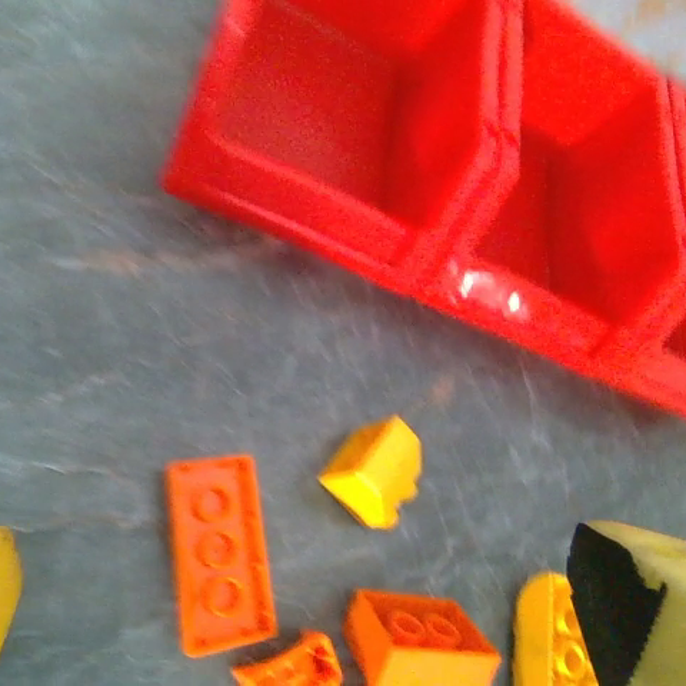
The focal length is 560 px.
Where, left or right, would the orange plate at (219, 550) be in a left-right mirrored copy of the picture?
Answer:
right
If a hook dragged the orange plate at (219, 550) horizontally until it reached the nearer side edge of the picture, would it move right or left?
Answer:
left
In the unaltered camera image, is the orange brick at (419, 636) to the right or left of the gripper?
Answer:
right
